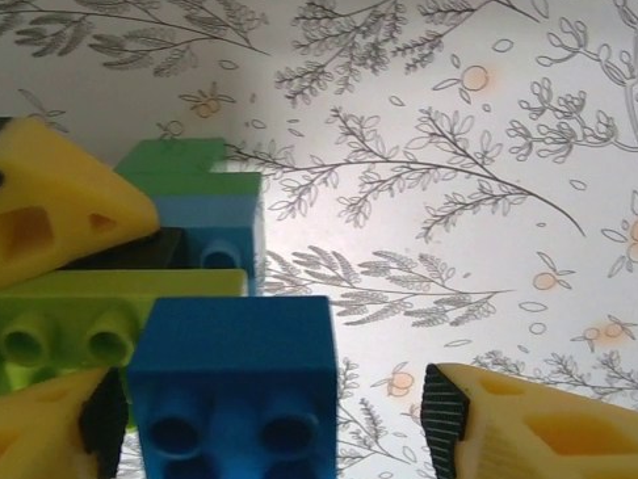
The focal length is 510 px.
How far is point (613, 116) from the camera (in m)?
0.182
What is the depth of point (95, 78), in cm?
18.5
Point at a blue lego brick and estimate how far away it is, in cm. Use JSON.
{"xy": [234, 378], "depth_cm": 7.5}
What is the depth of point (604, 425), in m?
0.068
